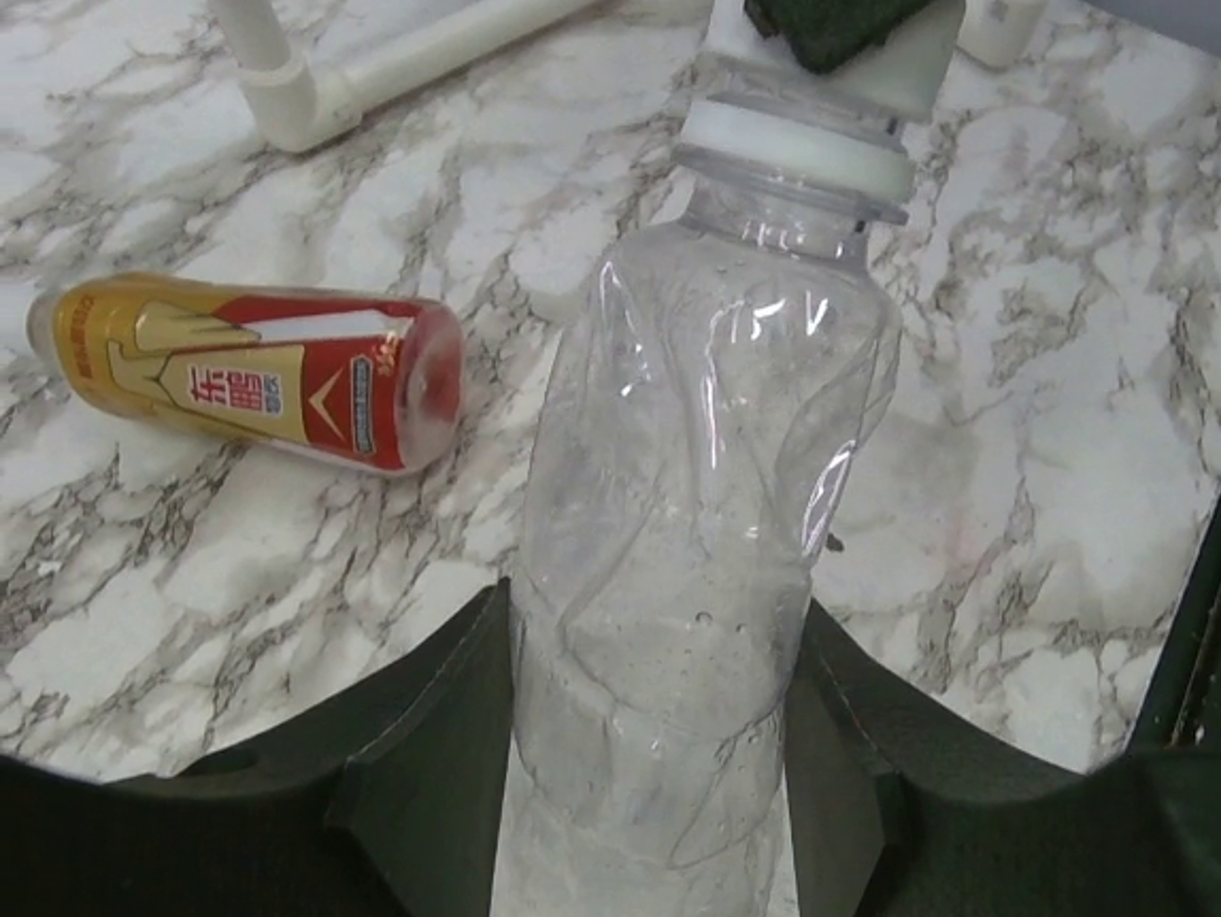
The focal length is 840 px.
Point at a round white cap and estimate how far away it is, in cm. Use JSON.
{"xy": [811, 154], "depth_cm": 9.8}
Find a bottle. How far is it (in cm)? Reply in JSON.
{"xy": [347, 377], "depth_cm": 30.3}
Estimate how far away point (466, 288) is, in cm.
41.1
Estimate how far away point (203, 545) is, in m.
0.341
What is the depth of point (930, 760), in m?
0.077
